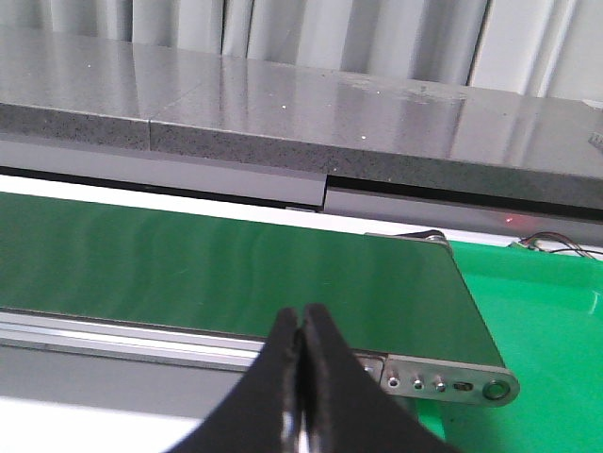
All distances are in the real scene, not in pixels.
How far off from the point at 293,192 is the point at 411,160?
0.15 metres

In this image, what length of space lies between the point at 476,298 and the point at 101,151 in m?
0.47

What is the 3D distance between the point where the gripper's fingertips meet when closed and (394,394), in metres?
0.19

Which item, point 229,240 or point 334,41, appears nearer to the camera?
point 229,240

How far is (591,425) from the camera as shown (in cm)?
33.9

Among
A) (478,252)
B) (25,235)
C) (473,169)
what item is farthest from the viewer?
(473,169)

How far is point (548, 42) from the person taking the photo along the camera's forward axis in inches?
41.84

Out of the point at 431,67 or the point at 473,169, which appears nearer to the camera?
the point at 473,169

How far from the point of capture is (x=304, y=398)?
3.68 inches

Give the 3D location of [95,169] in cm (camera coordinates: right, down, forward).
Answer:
(-25.9, -5.9, 59.5)

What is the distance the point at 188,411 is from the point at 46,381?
0.10m

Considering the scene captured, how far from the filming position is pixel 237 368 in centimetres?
28.8

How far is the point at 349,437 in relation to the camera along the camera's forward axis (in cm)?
6.3

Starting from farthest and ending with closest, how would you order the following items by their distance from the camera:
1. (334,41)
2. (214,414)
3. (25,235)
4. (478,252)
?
1. (334,41)
2. (478,252)
3. (25,235)
4. (214,414)

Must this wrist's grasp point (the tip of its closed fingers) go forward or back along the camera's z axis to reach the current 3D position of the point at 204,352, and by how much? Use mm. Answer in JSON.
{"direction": "forward", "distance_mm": 164}

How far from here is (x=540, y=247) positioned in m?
0.57

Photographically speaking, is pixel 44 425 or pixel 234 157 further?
pixel 234 157

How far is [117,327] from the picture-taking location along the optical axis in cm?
27.6

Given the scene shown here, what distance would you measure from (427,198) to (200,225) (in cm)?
32.9

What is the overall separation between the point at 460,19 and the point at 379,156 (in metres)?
0.67

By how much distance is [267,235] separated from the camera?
392mm

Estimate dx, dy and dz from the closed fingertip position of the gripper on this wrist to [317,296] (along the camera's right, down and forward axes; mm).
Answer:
(10, 24, 206)

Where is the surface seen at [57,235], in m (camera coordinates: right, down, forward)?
(-0.183, 0.015, 0.356)

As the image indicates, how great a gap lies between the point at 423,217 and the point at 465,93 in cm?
51.7

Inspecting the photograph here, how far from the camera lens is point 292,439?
65mm

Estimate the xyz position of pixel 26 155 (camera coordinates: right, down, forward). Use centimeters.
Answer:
(-34.2, -7.6, 58.9)

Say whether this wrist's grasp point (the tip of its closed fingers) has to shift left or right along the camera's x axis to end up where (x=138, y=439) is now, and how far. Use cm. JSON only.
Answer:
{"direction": "left", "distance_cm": 10.2}
